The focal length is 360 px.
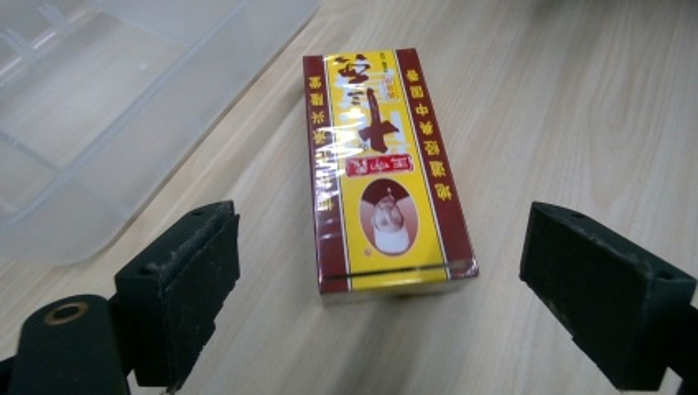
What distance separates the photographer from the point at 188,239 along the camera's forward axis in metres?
0.074

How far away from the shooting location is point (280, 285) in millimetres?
152

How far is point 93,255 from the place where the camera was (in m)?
0.158

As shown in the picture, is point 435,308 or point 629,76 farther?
point 629,76

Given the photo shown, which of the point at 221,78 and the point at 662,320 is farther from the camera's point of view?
the point at 221,78

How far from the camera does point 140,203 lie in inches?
6.35

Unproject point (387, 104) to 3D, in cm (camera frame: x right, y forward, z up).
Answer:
(1.8, 16.6, 4.3)

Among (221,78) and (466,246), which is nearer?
(466,246)

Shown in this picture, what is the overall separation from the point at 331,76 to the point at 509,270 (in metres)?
0.121

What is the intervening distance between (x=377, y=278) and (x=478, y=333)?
0.167 ft

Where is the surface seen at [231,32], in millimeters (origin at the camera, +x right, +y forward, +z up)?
(-54, 163, 76)

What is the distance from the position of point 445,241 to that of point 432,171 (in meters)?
0.031

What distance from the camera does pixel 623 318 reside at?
6.7cm

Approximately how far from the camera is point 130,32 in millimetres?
225

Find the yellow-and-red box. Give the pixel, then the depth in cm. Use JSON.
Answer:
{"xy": [379, 165], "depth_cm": 15.0}

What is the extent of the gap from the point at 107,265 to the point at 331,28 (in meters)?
0.181

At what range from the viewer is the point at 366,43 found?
0.219 meters

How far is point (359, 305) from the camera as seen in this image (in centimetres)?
14.9
